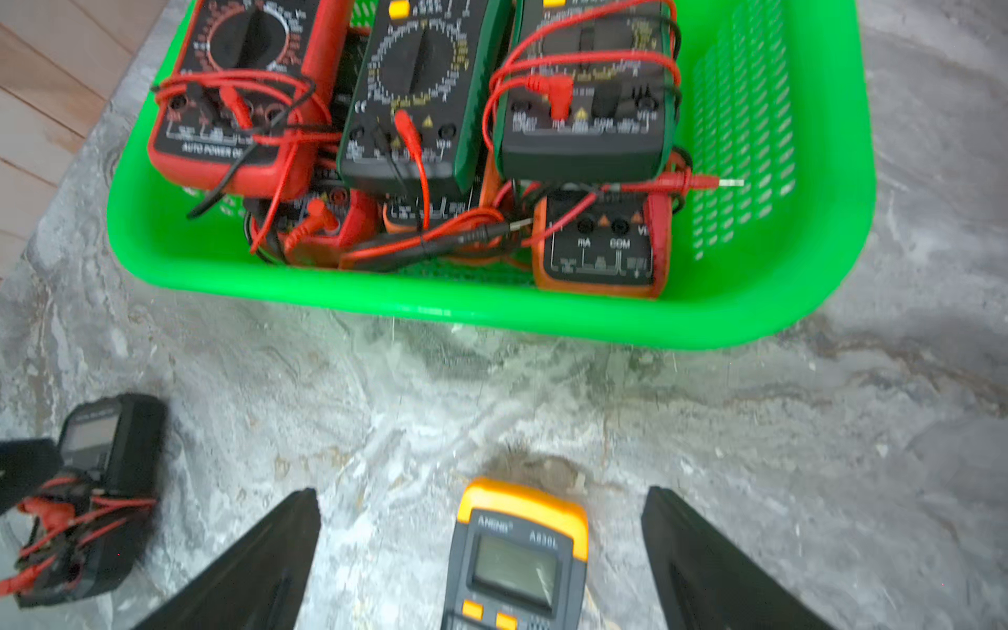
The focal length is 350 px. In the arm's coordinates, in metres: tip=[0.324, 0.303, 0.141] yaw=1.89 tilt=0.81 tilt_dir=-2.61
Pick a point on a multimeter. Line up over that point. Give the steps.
Multimeter: at (520, 539)
Where the gripper would land: (531, 470)
Offset right in the image ≈ -0.004 m
Offset up in the image ≈ -0.028 m
Image right, in the arm's axes = (cos(yaw), sin(yaw)) = (cos(1.89), sin(1.89)) = (-0.314, 0.949)
Image up, in the arm's axes = (-sin(yaw), cos(yaw)) = (-0.949, -0.314)
Move = offset right * image right + offset up * image up = -0.004 * (-0.314, 0.949) + (-0.028) * (-0.949, -0.314) = (0.028, 0.005) m
Goal = tip + move = (0.324, 0.303) + (0.028, 0.005) = (0.352, 0.308) m
Length of the move = sqrt(0.028^2 + 0.005^2) = 0.028 m
Lined up before the move (within 0.02 m)? 0.028 >= 0.02, so no
